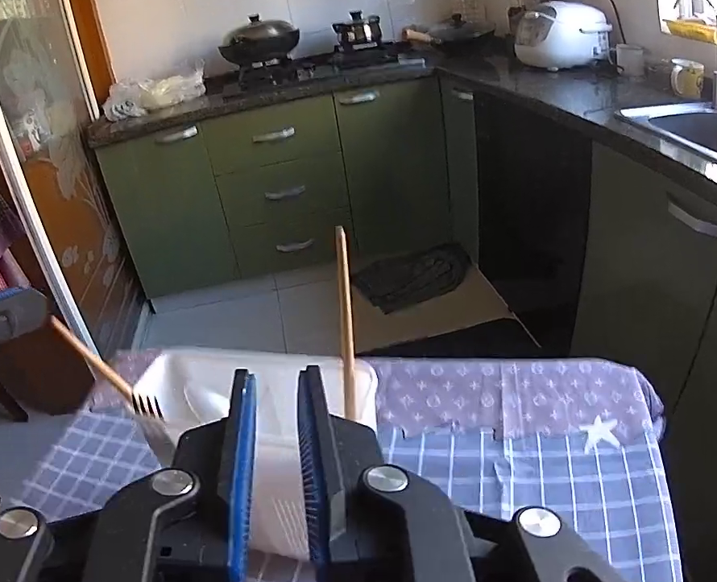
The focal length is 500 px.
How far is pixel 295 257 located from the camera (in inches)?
76.65

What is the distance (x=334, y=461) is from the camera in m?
0.087

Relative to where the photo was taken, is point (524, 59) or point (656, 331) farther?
point (524, 59)

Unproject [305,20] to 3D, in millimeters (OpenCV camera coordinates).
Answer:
(-192, -1181, 1936)

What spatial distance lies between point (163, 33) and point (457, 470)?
2113mm

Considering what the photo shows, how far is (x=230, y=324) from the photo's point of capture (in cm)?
185.9

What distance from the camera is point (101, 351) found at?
1.404 metres

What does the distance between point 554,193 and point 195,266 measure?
1348mm

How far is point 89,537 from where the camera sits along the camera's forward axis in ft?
0.211

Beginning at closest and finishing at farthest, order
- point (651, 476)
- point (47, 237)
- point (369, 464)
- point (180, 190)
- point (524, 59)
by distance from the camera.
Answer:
point (369, 464) → point (651, 476) → point (47, 237) → point (524, 59) → point (180, 190)

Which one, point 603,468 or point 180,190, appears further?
point 180,190

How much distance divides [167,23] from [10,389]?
1.644 m

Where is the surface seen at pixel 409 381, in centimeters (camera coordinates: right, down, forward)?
(5.2, 9.0, 49.1)

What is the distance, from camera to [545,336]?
4.591 feet

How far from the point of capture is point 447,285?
188.8cm

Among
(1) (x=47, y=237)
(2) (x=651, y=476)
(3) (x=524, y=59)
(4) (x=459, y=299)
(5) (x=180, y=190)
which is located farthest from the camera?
(4) (x=459, y=299)

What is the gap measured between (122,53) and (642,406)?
222.9 cm

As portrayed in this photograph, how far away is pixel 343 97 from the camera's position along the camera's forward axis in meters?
1.646

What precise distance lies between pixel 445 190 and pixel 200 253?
100.0 centimetres

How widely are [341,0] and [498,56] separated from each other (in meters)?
0.763

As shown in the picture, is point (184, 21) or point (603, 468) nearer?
point (603, 468)

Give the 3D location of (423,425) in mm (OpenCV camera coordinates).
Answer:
(61, 122, 440)

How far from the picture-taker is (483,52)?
173.6 centimetres
